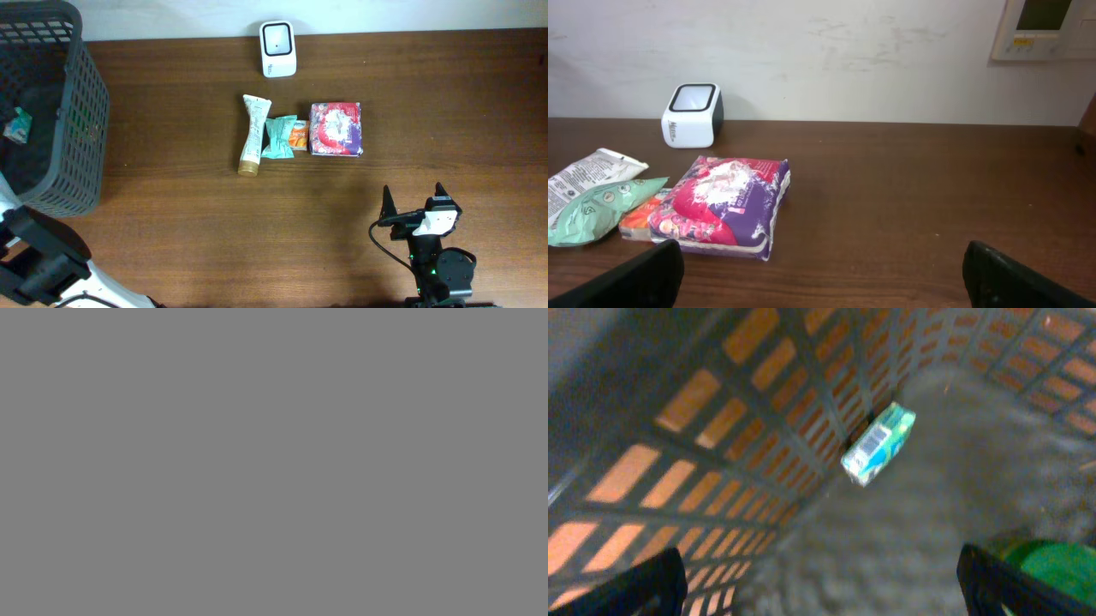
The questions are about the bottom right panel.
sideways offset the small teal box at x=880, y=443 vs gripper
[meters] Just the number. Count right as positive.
+0.049

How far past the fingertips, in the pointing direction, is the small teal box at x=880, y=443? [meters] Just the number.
0.154

